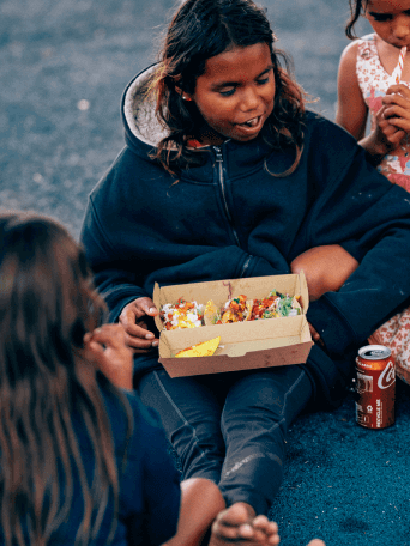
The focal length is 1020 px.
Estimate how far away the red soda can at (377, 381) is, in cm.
335.5
